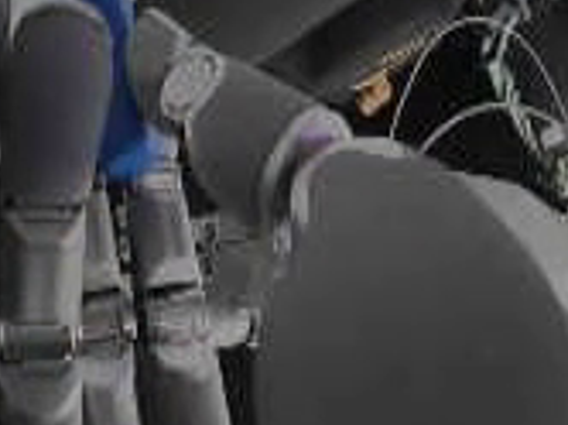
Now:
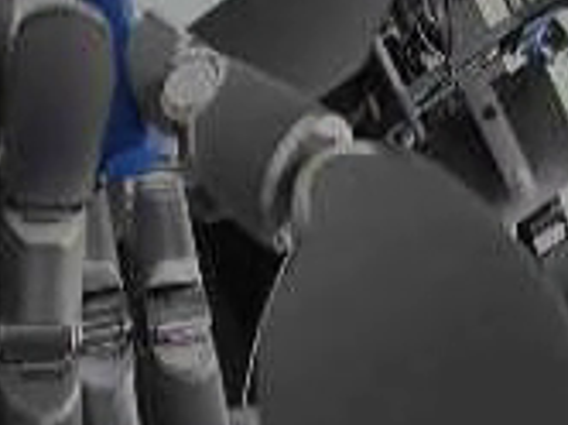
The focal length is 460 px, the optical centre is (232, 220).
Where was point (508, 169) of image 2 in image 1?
out of view
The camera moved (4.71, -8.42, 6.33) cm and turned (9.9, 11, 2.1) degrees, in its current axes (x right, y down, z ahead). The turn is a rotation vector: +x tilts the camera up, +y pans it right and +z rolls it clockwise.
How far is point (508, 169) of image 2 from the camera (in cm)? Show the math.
Same point in image 1: out of view, so can't triangulate
Depth: about 109.4 cm
